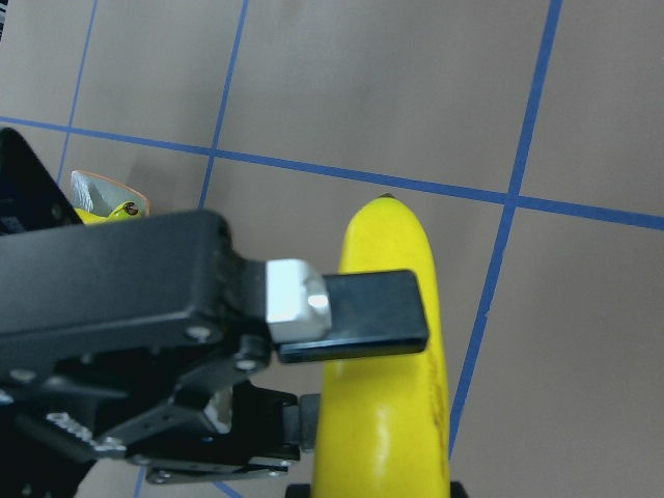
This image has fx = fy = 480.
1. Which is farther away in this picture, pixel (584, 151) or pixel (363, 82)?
pixel (363, 82)
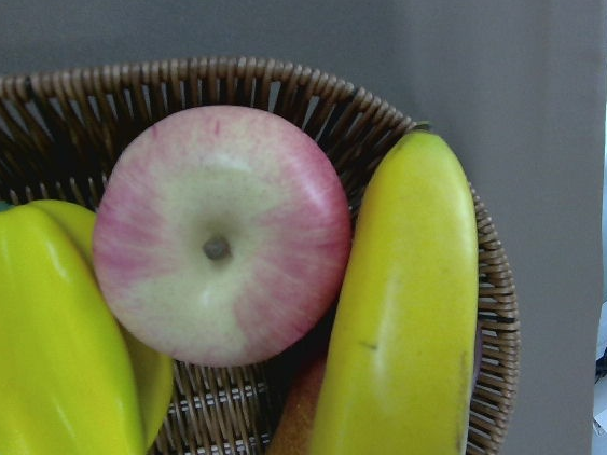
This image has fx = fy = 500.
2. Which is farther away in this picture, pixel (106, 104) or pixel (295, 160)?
pixel (106, 104)
